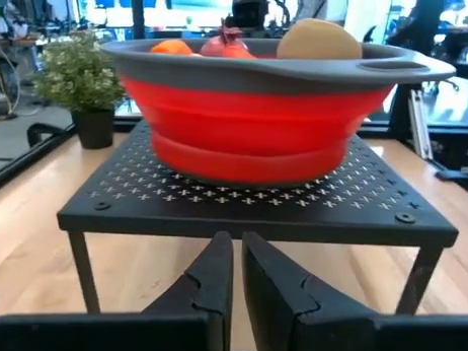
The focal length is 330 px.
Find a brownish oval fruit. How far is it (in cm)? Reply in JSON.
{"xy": [317, 40], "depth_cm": 24.0}
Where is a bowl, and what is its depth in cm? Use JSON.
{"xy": [254, 120], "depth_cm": 16.2}
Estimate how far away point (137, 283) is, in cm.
33.6
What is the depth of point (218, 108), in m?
0.16
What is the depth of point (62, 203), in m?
0.48
